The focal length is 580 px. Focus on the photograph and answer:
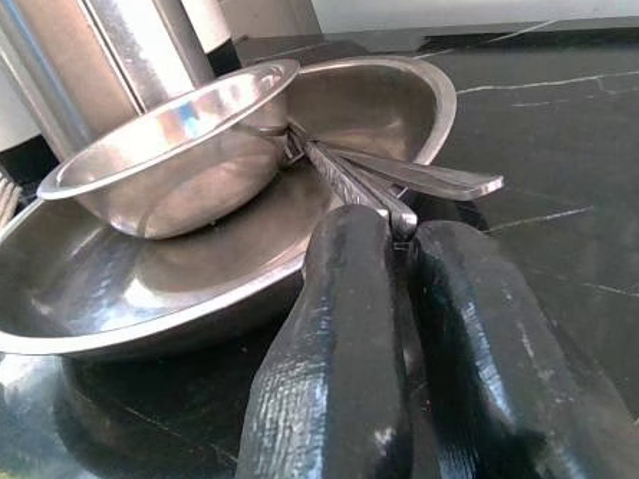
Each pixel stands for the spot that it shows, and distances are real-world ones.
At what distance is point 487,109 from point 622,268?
12.5 centimetres

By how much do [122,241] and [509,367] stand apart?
22.5cm

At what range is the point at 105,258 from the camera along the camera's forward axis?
9.83 inches

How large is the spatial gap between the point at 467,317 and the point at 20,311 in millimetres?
190

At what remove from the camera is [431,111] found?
0.697 ft

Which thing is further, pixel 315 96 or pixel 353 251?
pixel 315 96

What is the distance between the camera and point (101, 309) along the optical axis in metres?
0.222

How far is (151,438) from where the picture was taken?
162 millimetres

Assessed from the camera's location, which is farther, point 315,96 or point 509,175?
point 315,96

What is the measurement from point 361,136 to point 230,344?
121 millimetres

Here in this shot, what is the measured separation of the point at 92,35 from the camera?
302mm

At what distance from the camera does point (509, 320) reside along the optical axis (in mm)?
66

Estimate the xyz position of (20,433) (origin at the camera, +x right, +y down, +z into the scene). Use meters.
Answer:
(-0.095, 0.061, 0.185)

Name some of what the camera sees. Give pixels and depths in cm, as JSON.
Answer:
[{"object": "plate", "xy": [147, 288], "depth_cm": 22.9}]

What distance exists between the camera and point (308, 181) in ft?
0.816

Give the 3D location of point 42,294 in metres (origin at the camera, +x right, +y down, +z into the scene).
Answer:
(-0.109, 0.021, 0.227)

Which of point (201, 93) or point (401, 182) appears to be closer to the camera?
point (401, 182)

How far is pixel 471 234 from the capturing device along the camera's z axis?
0.087 meters
